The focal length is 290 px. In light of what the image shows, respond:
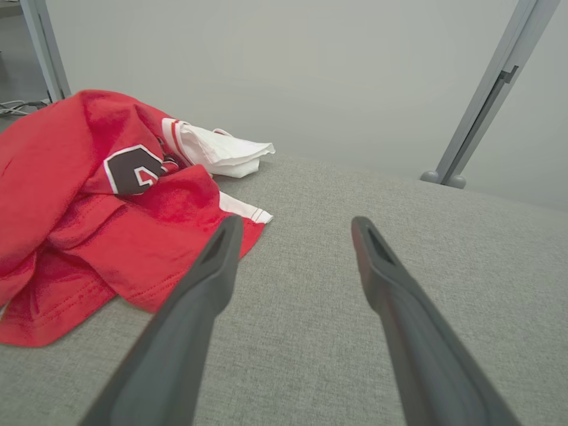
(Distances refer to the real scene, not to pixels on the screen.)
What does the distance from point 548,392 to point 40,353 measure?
1.166 ft

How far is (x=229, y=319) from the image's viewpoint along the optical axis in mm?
219

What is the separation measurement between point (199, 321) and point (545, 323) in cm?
30.2

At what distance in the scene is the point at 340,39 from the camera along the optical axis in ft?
1.800

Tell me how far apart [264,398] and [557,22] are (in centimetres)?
72.2

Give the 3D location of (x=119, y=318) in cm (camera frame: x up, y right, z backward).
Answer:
(-7.7, -11.9, -21.6)

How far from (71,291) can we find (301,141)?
0.581 metres

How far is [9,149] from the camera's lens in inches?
8.73

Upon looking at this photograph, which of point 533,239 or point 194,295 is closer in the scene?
point 194,295

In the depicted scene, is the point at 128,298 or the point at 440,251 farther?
the point at 440,251

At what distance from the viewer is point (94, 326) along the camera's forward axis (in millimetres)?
211

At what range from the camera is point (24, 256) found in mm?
190

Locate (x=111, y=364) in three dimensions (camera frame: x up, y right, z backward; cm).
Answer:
(-9.9, -11.2, -19.3)

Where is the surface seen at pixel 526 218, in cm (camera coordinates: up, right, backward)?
(-0.8, 32.8, -35.9)

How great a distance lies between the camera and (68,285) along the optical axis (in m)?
0.207

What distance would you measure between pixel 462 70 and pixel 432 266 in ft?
1.536

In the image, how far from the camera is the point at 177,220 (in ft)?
0.879

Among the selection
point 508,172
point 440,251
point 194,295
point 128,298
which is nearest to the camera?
point 194,295

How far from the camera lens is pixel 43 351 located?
0.197m

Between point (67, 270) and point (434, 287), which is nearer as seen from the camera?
point (67, 270)

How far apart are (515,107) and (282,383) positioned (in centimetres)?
68.3

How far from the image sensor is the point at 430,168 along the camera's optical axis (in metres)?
0.668

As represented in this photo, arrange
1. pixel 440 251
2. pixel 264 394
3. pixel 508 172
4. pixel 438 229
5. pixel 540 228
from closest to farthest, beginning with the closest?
1. pixel 264 394
2. pixel 440 251
3. pixel 438 229
4. pixel 540 228
5. pixel 508 172
